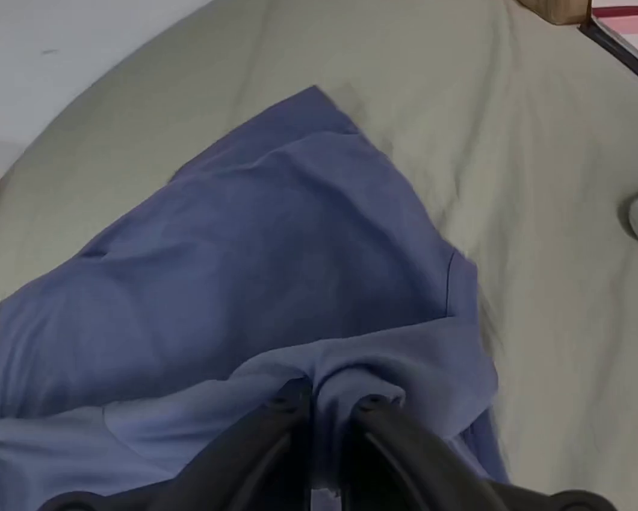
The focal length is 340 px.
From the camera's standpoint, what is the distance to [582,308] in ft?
0.557

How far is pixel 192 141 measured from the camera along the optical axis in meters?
0.367

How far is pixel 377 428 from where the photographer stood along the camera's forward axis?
0.251ft

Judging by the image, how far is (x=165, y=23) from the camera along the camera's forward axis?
2.248ft

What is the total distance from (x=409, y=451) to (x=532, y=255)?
180mm

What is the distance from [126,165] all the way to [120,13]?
0.581m

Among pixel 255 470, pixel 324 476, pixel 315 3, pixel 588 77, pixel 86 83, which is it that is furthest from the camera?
pixel 86 83

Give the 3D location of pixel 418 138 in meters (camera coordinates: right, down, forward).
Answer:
(0.082, -0.095, 0.261)

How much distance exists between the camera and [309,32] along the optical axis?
1.290ft

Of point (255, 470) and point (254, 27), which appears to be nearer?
point (255, 470)

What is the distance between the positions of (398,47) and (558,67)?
0.172 m

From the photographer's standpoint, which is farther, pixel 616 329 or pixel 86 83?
pixel 86 83

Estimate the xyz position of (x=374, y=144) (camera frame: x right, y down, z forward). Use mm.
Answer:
(46, -92, 272)

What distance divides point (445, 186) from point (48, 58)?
1057 mm

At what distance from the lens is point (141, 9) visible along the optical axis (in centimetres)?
63.4

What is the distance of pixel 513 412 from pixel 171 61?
2.262 ft

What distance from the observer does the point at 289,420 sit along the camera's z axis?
0.273ft

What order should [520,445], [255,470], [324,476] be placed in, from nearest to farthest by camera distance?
[255,470] < [324,476] < [520,445]

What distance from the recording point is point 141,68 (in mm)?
581

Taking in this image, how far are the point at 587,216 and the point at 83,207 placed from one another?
56.9 cm

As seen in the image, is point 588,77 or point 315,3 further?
point 315,3

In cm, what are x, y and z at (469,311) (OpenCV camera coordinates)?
(8.7, 3.3, 18.4)

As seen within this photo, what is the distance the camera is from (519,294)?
189 millimetres
